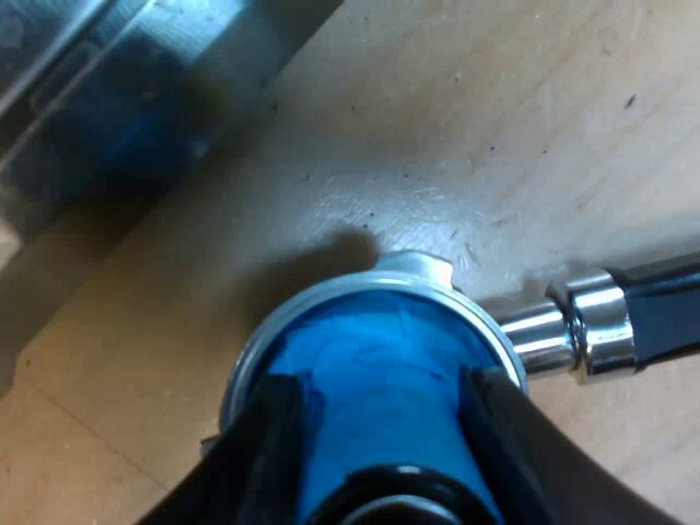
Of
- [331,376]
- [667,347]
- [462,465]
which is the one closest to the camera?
[462,465]

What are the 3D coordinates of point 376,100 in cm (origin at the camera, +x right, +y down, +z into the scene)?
(0.4, -4.0, 14.8)

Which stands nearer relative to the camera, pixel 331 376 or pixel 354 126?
pixel 331 376

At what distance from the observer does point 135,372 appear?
0.490 ft

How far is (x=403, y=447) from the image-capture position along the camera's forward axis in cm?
8.4

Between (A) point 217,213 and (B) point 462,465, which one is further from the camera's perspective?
(A) point 217,213

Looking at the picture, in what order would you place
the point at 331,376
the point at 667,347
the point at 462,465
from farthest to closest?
the point at 667,347, the point at 331,376, the point at 462,465

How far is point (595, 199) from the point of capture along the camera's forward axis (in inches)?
6.23

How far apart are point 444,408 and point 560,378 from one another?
2.78 inches

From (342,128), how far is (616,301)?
6.9 centimetres

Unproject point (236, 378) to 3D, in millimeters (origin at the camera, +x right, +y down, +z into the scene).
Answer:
(-23, 19, 127)

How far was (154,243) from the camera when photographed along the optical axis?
0.479 ft

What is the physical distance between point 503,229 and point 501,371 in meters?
0.050

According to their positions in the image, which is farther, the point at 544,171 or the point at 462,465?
the point at 544,171

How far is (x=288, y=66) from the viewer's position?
5.70 inches

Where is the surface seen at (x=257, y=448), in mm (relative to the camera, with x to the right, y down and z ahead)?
(-14, 23, 90)

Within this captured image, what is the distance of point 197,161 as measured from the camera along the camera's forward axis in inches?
5.70

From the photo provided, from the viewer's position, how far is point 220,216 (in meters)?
0.147

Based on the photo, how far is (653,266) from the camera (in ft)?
0.487

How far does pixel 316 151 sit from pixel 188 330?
5.0 centimetres

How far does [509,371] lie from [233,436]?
57 millimetres

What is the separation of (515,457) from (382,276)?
0.051 m

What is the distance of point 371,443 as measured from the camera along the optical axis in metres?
0.087
